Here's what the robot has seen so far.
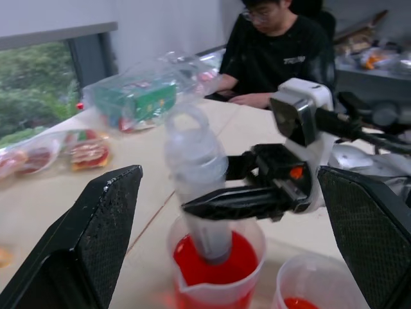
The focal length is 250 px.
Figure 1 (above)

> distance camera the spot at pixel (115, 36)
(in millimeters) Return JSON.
{"result_mm": 935}
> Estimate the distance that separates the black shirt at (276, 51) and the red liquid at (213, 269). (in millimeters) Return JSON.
{"result_mm": 995}
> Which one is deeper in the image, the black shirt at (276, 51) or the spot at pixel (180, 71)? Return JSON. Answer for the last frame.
{"result": "black shirt at (276, 51)"}
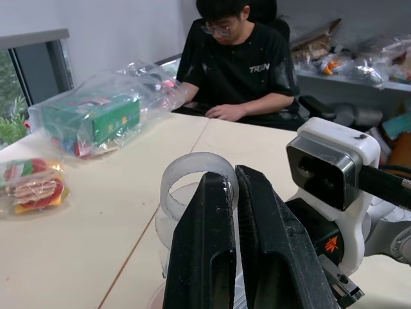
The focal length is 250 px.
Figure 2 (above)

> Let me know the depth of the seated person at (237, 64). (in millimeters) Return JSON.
{"result_mm": 1040}
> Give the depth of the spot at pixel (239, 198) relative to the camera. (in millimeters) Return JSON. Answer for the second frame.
{"result_mm": 86}
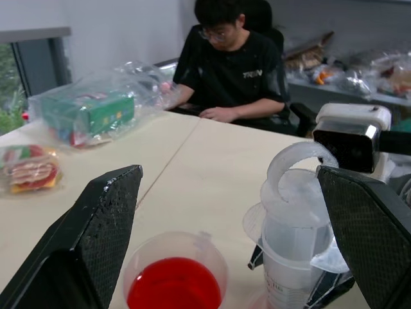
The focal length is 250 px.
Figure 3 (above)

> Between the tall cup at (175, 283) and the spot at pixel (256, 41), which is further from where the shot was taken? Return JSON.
{"result": "spot at pixel (256, 41)"}
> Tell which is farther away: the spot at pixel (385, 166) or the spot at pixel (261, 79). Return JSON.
{"result": "spot at pixel (261, 79)"}
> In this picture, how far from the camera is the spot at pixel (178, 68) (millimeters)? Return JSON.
{"result_mm": 1195}
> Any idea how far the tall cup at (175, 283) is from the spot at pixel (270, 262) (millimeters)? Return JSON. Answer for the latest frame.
{"result_mm": 127}
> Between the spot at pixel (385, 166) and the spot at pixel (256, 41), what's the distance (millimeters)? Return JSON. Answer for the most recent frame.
{"result_mm": 996}
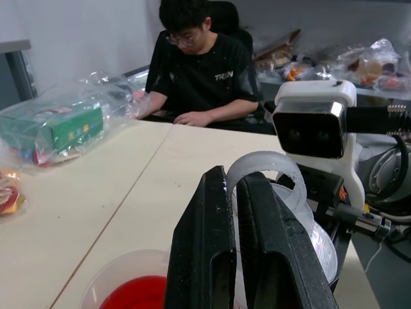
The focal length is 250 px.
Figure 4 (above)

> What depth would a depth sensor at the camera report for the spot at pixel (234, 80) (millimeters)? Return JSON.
{"result_mm": 1073}
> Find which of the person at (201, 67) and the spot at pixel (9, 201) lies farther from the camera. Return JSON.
{"result": "person at (201, 67)"}
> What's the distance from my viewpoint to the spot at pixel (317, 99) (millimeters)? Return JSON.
{"result_mm": 147}
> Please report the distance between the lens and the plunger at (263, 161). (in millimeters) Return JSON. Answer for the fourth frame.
{"result_mm": 89}
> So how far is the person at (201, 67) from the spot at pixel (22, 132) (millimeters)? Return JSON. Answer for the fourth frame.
{"result_mm": 756}
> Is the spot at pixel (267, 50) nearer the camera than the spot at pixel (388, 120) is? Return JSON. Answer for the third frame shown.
{"result": false}
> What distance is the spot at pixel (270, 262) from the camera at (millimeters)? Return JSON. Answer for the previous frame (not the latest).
{"result_mm": 165}
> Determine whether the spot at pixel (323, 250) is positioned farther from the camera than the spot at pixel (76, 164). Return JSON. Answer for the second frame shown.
{"result": false}
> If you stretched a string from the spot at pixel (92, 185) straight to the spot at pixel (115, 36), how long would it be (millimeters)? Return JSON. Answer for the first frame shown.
{"result_mm": 1021}
